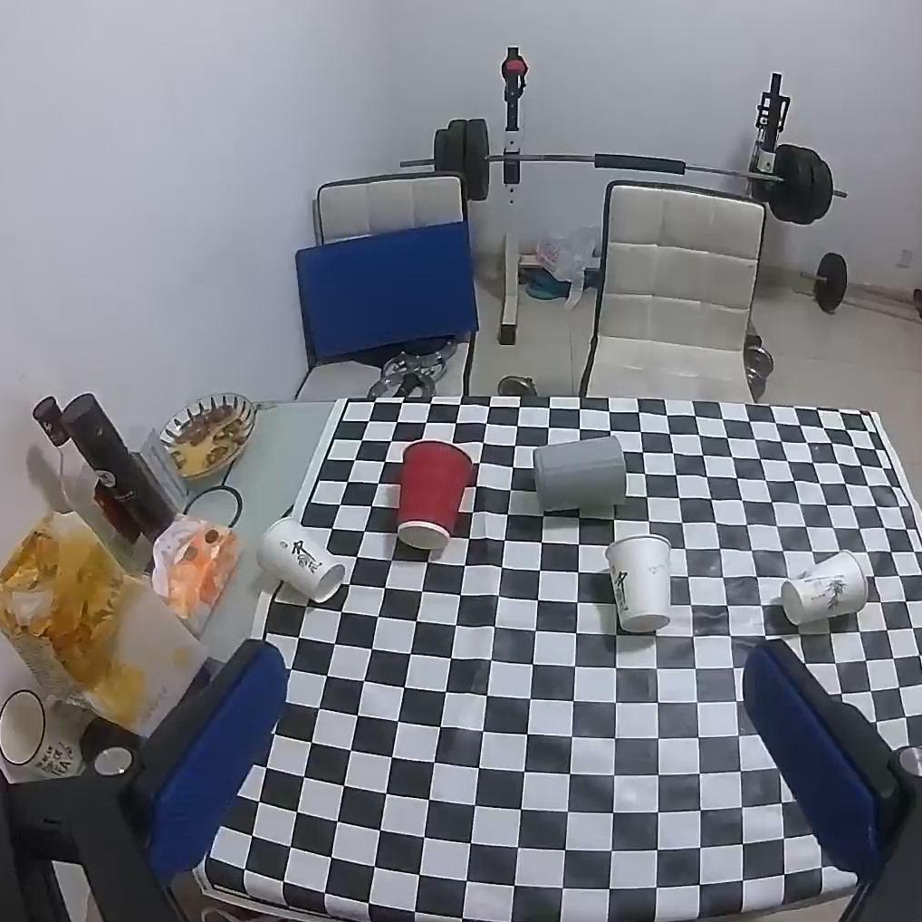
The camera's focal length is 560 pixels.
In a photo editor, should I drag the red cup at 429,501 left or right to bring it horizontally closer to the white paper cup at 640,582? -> right
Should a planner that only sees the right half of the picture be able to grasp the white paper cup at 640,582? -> yes
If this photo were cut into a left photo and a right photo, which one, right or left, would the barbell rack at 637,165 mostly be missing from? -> left
